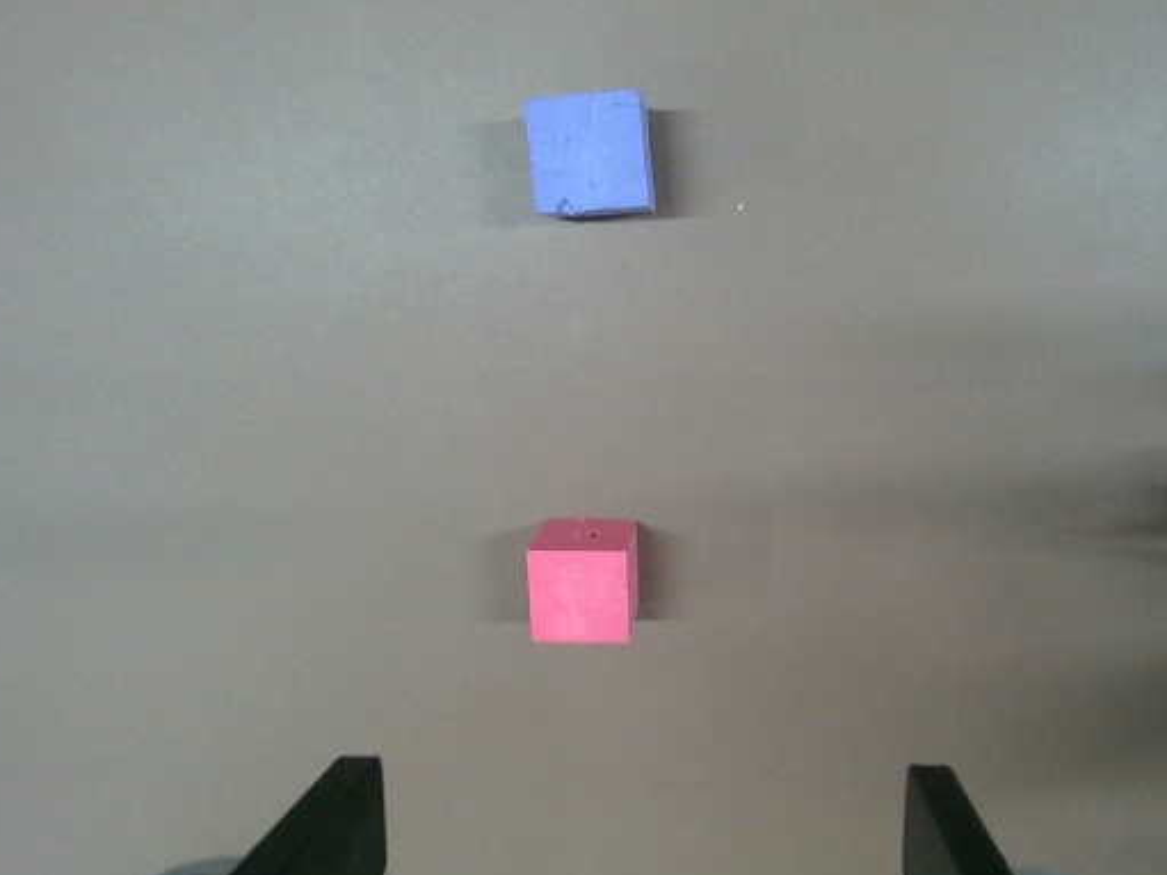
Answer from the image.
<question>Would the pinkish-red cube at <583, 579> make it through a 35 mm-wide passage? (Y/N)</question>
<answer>N.</answer>
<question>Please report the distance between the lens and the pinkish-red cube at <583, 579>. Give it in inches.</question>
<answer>Somewhere near 20.7 in.</answer>
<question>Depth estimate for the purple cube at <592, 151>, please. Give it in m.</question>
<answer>About 0.464 m from the camera.</answer>
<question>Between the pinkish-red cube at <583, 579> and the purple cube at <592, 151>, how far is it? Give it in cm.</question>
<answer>Close to 24.0 cm.</answer>
